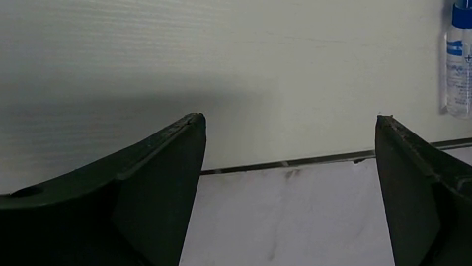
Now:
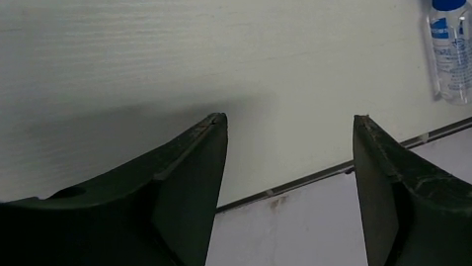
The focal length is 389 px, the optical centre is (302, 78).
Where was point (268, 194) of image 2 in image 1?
[283, 164]
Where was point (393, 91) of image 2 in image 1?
[406, 95]
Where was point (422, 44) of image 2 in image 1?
[437, 57]
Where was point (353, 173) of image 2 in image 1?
[364, 165]
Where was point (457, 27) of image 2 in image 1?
[471, 45]
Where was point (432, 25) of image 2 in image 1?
[449, 42]
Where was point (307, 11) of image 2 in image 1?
[348, 4]
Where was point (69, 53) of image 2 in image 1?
out of view
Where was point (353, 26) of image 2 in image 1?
[382, 26]
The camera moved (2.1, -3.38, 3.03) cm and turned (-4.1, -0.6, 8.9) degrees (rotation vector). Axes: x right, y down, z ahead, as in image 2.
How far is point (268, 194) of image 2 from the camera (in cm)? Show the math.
In image 1: (283, 164)
Lens distortion: small
Corrected for the turn = (283, 164) rotated by (4.1, 0.6, -8.9) degrees = (299, 137)
Parallax in y = 137 - 194 = -57 px
Pixels from centre = 137 - 78 = 59 px
Depth = (focal length * move down - pixels from centre * move ahead) / parallax = (389 * (-3.38) - 59 * 3.03) / (-57) = (-1314.82 - 178.77) / (-57) = -1493.59 / (-57) = 26.2 cm
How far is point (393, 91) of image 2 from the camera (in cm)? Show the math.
In image 1: (406, 95)
Lens distortion: small
Corrected for the turn = (406, 95) rotated by (4.1, 0.6, -8.9) degrees = (410, 51)
Parallax in y = 51 - 91 = -40 px
Pixels from centre = 51 - 78 = -27 px
Depth = (focal length * move down - pixels from centre * move ahead) / parallax = (389 * (-3.38) - (-27) * 3.03) / (-40) = (-1314.82 - (-81.81)) / (-40) = -1233.01 / (-40) = 30.8 cm
